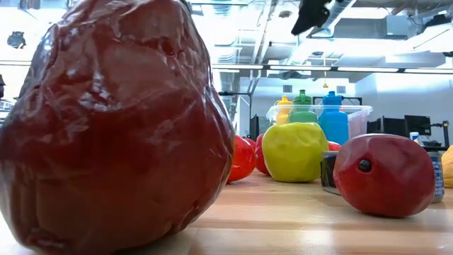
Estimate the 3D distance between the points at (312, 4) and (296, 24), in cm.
5.9
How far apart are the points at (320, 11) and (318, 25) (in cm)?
5.8
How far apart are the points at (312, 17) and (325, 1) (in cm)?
6.2
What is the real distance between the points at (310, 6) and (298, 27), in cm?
5.8
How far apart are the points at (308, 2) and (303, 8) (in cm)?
1.1
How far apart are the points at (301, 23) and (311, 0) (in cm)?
6.1
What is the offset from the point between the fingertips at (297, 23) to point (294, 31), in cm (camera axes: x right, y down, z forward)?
0.3, 0.2, 2.5
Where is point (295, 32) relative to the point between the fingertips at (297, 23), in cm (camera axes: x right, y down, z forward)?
0.4, 0.4, 2.4
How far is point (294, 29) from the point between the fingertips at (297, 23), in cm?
2.5
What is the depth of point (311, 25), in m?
0.408
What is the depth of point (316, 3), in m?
0.340
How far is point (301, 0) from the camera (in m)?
0.418
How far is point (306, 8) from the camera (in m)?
0.344
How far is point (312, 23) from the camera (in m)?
0.402
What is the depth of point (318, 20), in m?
0.404
